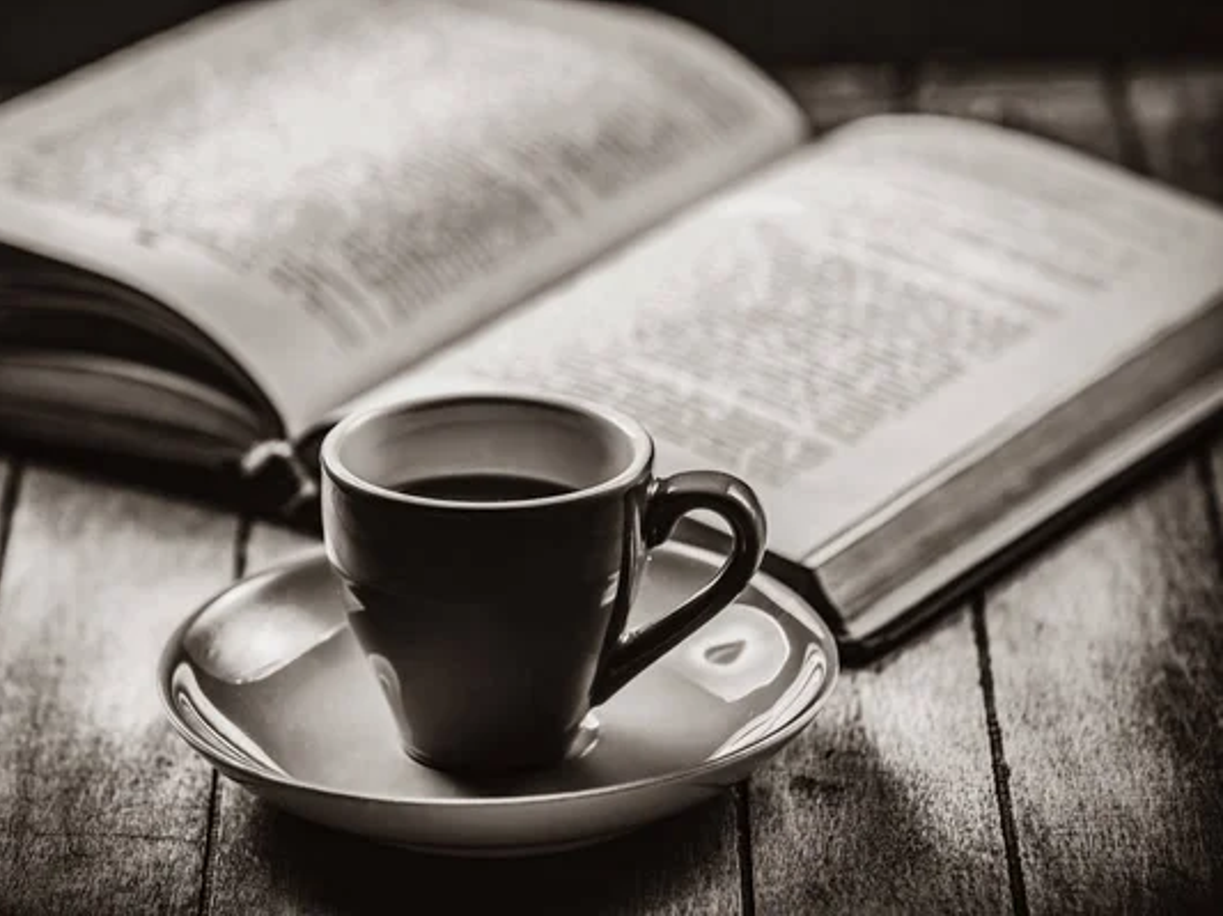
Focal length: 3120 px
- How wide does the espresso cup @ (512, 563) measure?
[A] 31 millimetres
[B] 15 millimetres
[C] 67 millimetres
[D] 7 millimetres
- [C]
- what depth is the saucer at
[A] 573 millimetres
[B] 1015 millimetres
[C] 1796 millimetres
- [A]
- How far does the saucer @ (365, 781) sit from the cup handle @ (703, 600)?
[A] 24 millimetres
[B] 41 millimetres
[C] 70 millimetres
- [C]
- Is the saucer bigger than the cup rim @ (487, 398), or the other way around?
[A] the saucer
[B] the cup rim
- [A]
